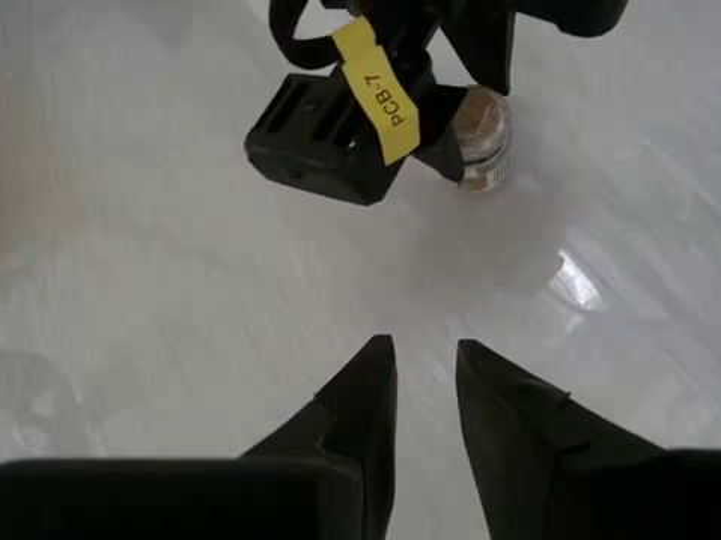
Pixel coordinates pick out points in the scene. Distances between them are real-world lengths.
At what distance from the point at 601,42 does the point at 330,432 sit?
0.30m

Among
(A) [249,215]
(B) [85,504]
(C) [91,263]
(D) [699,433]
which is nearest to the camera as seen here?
(B) [85,504]

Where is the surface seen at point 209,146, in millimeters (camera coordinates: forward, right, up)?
(346, -106, 87)

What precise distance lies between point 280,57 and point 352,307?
7.46 inches

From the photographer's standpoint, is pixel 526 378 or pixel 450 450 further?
pixel 450 450

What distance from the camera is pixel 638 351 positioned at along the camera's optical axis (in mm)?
235

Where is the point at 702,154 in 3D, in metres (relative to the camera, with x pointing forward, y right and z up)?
(0.246, 0.181, 0.061)

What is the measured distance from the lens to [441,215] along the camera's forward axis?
282 millimetres

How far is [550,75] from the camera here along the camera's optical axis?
0.28 m

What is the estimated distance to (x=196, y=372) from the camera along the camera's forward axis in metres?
0.31

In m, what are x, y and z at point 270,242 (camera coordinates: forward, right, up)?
(0.314, -0.058, 0.017)

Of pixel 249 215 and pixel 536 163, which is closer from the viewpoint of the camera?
pixel 536 163

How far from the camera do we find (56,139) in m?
0.40

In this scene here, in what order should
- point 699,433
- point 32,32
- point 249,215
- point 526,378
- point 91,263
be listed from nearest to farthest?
1. point 526,378
2. point 699,433
3. point 249,215
4. point 91,263
5. point 32,32

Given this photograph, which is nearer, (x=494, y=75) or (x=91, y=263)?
(x=494, y=75)

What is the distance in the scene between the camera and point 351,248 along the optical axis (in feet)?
0.97

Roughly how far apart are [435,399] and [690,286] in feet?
0.46

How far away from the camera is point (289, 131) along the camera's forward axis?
0.16 metres

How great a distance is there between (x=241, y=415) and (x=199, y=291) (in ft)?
0.28

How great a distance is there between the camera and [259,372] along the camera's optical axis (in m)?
0.30

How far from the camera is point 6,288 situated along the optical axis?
376 mm

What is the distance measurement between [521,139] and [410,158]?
0.218ft

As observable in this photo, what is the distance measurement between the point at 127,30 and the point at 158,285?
0.22m
